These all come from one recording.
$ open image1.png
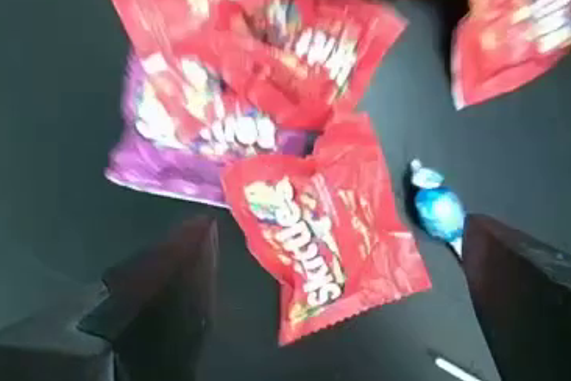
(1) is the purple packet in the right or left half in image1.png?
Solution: left
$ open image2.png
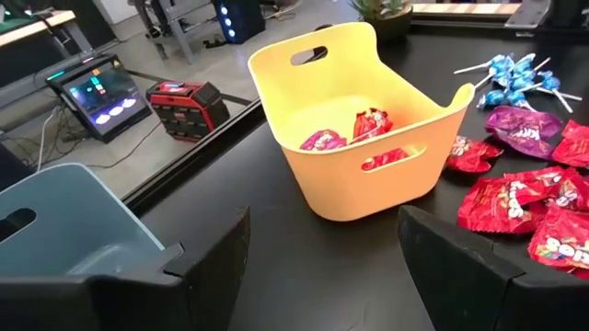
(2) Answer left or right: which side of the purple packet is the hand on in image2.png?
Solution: left
